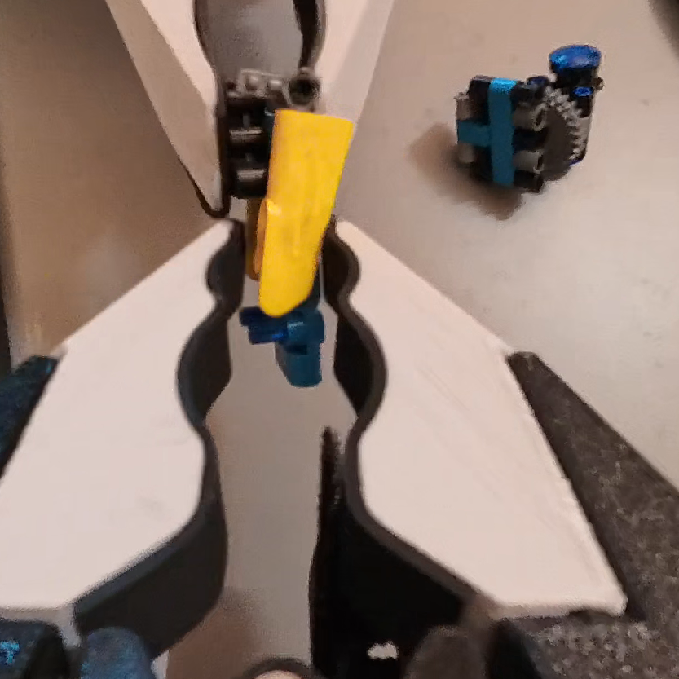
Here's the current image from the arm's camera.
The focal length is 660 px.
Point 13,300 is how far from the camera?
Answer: Its depth is about 0.226 m.
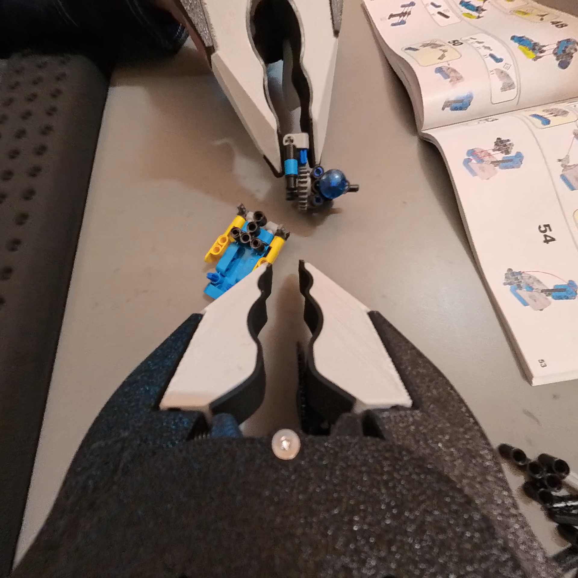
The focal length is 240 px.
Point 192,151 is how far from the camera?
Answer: Its depth is about 0.208 m.
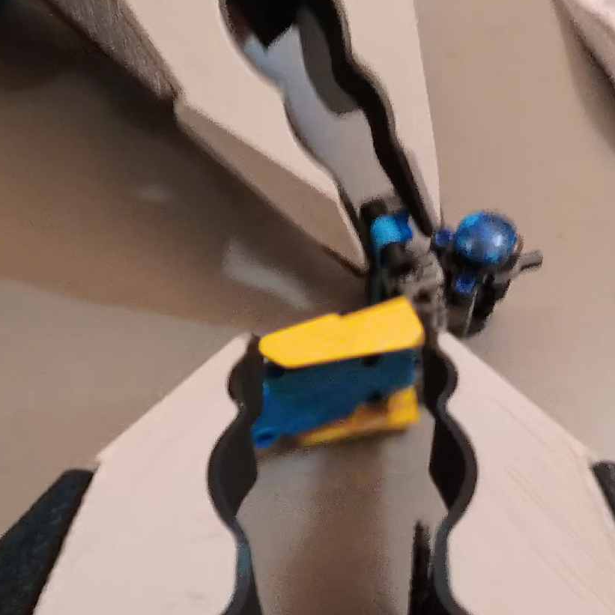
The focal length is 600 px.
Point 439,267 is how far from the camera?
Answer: Its depth is about 0.160 m.
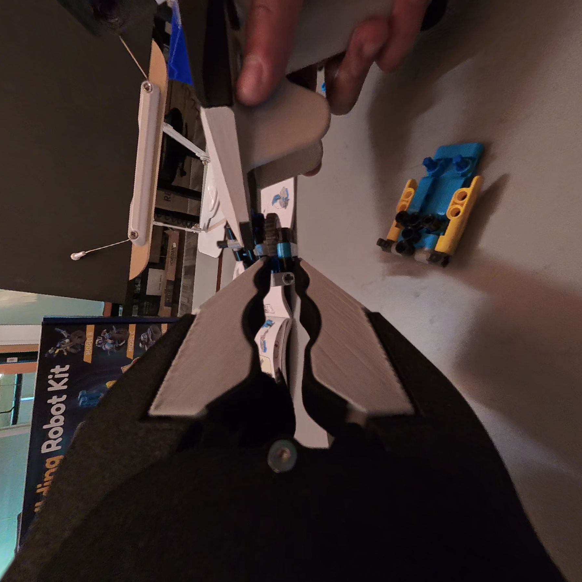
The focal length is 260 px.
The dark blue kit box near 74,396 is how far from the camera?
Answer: Its depth is about 0.327 m.
